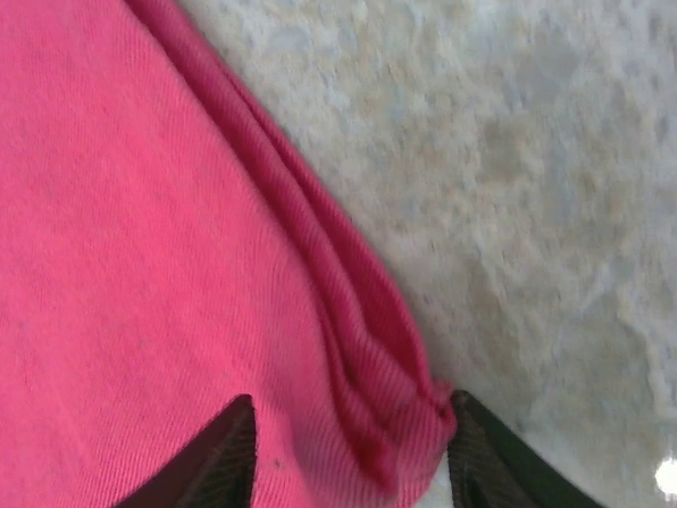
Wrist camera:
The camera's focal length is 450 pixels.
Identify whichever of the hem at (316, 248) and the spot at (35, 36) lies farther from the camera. the spot at (35, 36)
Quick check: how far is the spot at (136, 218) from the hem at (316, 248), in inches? approximately 2.1 inches
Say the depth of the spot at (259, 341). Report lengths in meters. approximately 0.102 meters
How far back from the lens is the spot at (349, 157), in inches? approximately 3.7 inches
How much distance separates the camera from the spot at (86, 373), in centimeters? approximately 13.3 centimeters
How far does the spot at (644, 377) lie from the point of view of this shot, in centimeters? approximately 8.0 centimeters
